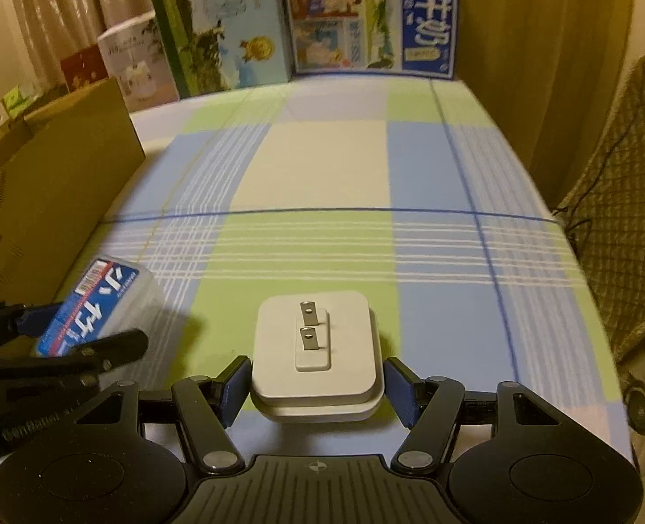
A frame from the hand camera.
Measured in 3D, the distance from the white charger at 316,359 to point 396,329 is 9.9 centimetres.
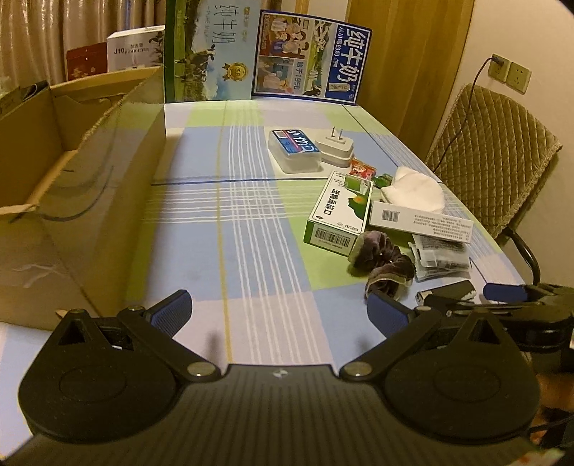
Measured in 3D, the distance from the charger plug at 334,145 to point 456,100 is 70.4 centimetres.
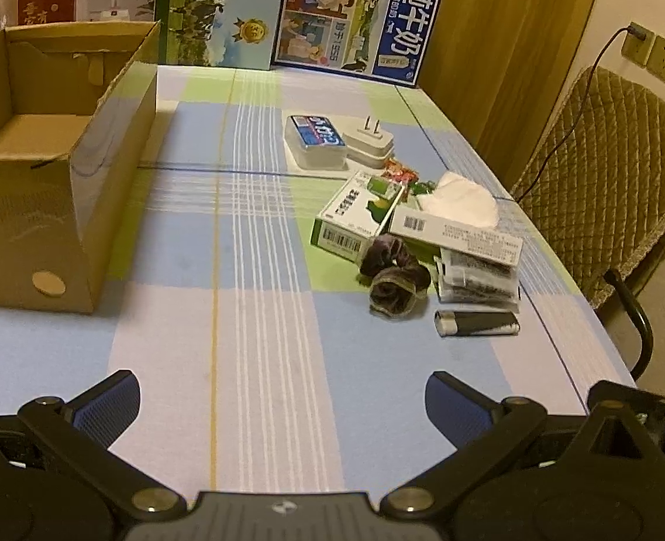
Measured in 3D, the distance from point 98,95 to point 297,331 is 40.5 centimetres.
